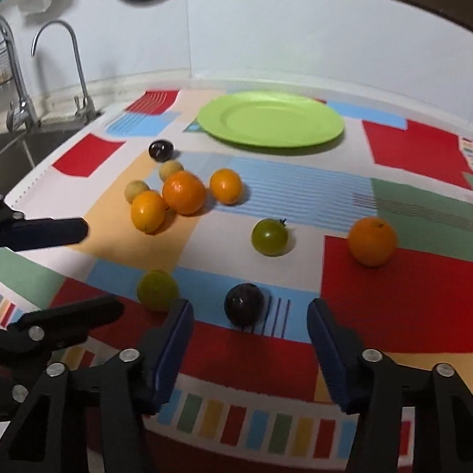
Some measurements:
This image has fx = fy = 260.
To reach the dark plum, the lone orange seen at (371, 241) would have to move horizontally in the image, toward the left.
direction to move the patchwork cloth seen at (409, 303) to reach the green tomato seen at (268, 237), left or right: left
